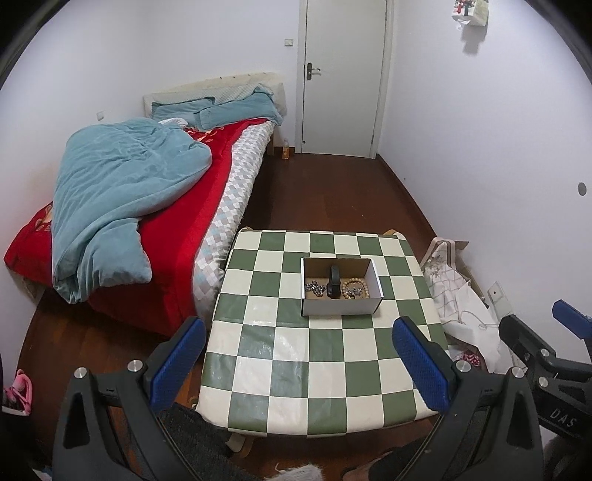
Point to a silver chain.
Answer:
(313, 288)

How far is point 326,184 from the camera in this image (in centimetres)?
187.4

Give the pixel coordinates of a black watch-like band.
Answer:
(334, 284)

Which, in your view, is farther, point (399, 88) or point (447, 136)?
point (399, 88)

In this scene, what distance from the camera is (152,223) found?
0.636m

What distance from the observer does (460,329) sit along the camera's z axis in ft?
2.242

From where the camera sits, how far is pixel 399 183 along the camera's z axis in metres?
1.865

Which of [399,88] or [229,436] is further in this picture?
[399,88]

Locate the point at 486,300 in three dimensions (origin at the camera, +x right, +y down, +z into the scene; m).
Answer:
(0.912, 0.240, 0.794)

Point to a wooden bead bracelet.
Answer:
(356,289)

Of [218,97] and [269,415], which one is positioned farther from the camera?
[218,97]

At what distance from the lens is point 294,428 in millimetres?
326

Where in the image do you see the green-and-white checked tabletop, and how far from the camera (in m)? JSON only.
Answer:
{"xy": [296, 355], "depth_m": 0.438}

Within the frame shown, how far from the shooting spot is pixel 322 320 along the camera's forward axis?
1.645 ft

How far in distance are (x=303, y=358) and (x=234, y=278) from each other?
27.4 cm

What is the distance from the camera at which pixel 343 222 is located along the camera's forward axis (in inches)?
59.12

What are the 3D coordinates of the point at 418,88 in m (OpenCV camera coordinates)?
(0.953, -1.289, 1.260)

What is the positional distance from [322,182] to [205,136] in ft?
3.424

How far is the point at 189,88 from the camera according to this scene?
5.593 feet

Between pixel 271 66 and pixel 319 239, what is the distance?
2.037m

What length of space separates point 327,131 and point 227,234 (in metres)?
1.990
